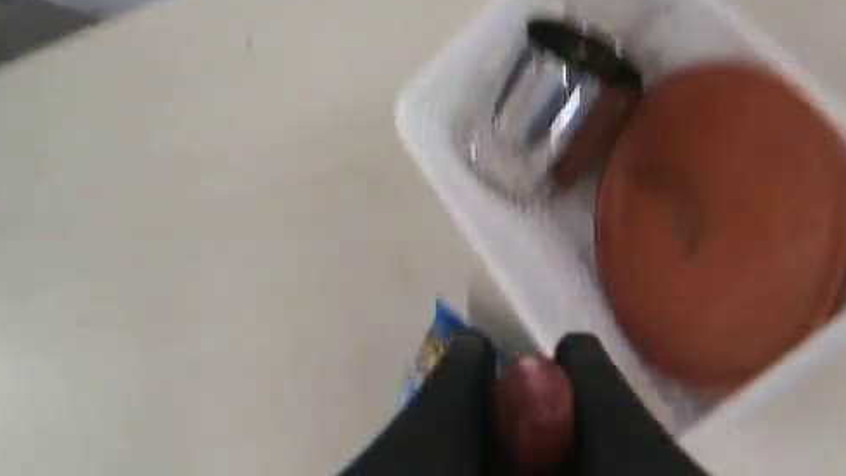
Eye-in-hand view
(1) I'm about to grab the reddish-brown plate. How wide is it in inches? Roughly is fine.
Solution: Approx. 5 in.
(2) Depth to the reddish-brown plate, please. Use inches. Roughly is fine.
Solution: Approx. 14 in.
